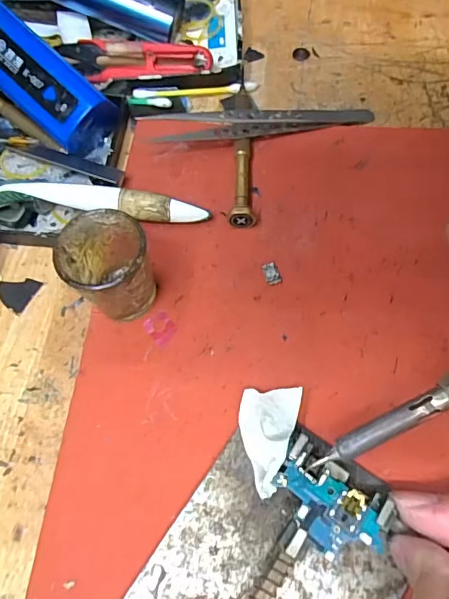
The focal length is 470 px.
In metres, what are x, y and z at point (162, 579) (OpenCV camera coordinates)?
(-0.023, 0.103, 0.180)

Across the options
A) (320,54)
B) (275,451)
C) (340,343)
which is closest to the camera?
(275,451)

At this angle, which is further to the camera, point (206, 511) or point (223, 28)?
point (223, 28)

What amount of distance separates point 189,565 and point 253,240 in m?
0.14

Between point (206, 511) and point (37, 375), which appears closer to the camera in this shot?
point (206, 511)

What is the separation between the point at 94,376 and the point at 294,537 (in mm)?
107

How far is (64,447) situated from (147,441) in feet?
0.12

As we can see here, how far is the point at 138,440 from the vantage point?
20.5cm

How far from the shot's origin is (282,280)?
9.00 inches

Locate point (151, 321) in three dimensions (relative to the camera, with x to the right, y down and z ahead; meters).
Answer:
(-0.035, 0.010, 0.224)

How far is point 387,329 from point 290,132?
12.2 cm

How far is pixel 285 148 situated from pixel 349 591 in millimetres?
207

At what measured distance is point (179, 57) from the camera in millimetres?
282

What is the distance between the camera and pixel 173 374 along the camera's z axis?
214 millimetres

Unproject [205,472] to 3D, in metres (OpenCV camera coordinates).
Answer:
(-0.008, 0.070, 0.196)

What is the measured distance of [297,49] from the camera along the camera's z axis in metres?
0.30

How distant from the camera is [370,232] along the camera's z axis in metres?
0.24

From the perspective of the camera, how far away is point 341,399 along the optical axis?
206 mm

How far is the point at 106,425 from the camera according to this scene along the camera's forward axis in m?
0.21

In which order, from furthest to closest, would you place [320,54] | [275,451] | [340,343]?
[320,54] > [340,343] > [275,451]

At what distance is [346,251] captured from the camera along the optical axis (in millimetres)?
233

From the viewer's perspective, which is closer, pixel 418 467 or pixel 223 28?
pixel 418 467

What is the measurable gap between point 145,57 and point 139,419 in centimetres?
21.2
